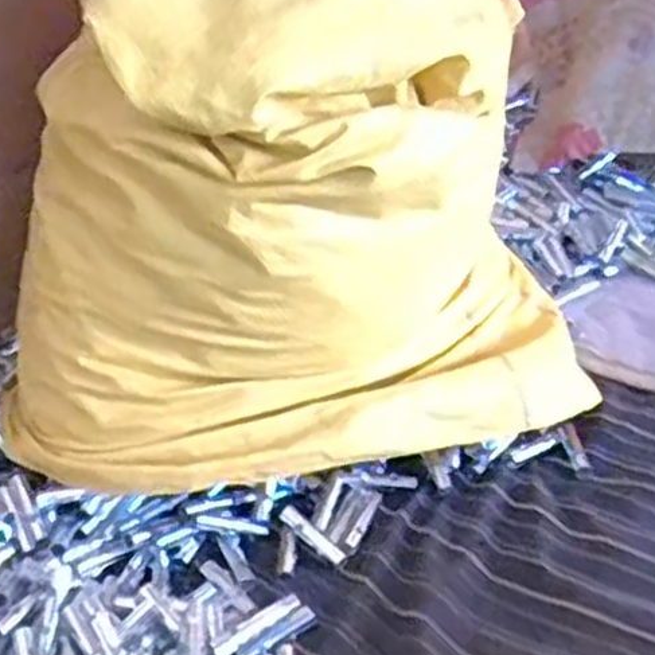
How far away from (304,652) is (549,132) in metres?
0.521

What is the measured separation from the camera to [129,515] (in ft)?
1.838

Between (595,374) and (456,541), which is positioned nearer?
(456,541)

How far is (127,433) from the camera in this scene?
532mm

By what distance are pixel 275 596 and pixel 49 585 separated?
0.389ft

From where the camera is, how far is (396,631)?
49.6cm

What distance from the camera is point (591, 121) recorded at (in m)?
0.789

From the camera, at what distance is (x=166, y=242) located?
0.502 meters

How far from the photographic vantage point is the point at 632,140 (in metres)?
0.829

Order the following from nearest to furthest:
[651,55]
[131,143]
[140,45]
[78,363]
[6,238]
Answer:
[140,45] → [131,143] → [78,363] → [6,238] → [651,55]

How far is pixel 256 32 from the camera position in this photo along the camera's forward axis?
1.447 feet

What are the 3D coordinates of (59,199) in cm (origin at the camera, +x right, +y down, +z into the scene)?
(-15.1, -7.2, 54.0)

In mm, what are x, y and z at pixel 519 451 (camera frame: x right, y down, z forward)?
(117, 75, 596)

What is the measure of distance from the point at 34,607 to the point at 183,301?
17.4 cm

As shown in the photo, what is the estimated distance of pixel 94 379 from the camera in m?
0.533

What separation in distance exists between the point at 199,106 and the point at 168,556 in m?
0.254

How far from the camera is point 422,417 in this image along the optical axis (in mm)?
555

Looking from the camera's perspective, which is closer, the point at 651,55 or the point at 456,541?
the point at 456,541

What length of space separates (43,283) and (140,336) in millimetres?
74

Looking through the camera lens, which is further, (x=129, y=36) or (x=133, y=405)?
(x=133, y=405)

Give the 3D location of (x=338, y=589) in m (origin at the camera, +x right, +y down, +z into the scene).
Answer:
(0.006, 0.139, 0.521)

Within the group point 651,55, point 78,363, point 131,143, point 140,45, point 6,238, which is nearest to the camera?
point 140,45

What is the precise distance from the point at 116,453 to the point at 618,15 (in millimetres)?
527
